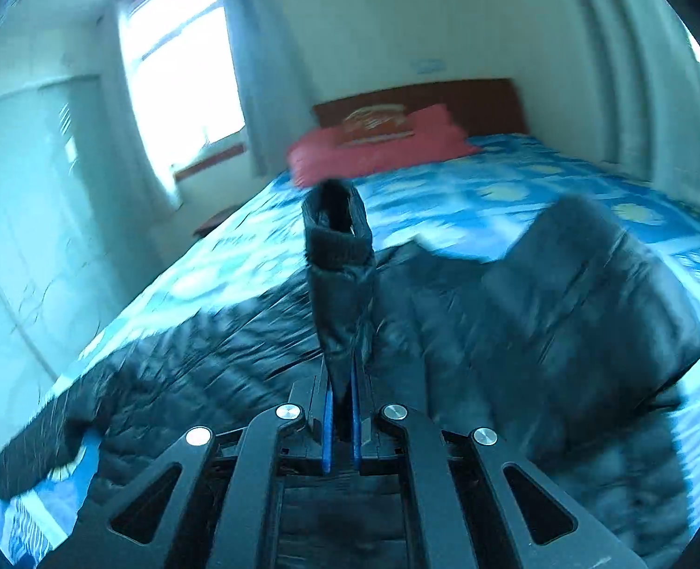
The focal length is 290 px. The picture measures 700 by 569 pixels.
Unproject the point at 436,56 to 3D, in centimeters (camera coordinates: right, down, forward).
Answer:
(45.8, -118.6, 108.7)

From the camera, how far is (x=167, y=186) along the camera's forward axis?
5.136ft

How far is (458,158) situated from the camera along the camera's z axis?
93.8 centimetres

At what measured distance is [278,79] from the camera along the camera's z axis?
115.9 cm

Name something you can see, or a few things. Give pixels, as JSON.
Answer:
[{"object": "knitted cuff", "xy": [337, 263]}]

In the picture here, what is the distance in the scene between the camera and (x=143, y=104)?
1.307 m

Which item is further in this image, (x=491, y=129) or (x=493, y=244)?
(x=491, y=129)

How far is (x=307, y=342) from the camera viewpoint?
26.9 centimetres

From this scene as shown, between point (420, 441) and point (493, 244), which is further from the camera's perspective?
point (493, 244)

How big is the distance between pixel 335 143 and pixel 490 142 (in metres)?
0.690

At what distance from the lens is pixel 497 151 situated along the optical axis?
0.936 m

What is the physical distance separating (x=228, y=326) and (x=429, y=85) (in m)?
1.455

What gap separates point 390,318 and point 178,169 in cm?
199.3

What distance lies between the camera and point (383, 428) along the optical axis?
0.075 metres

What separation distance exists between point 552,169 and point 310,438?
927mm

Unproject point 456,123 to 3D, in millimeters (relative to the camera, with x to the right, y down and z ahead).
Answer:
(534, -802, 1194)

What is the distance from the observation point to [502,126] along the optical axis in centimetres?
115.1

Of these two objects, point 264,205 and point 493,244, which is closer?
point 493,244
